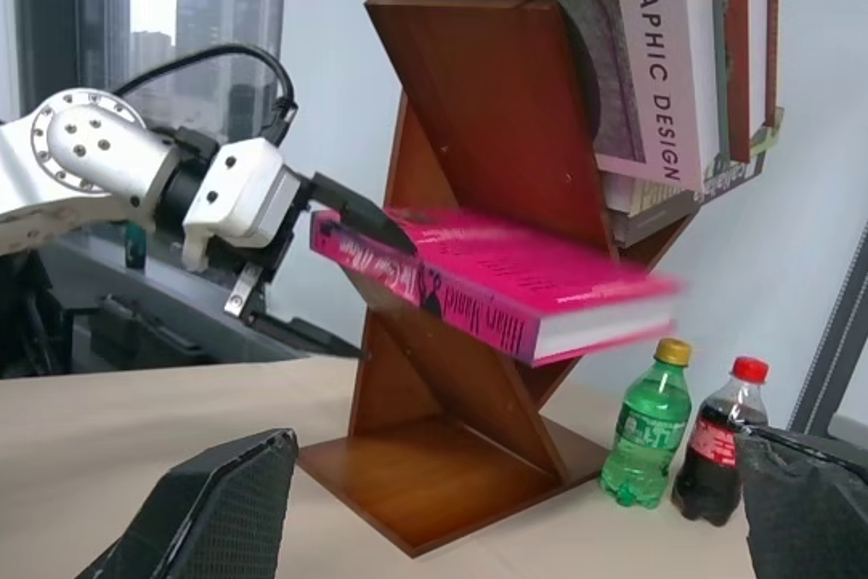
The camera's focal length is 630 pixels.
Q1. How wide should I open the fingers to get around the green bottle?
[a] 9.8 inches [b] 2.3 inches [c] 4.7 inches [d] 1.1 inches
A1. b

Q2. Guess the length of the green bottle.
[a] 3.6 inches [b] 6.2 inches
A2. b

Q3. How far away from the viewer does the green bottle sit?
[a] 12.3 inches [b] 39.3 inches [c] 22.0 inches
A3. c

